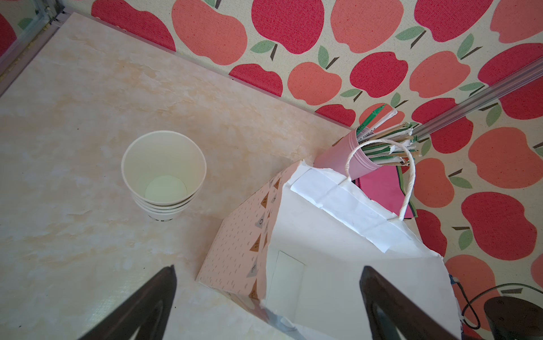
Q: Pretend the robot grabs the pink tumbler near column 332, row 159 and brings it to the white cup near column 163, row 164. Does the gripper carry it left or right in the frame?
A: left
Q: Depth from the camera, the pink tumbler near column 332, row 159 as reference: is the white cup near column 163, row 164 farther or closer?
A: closer
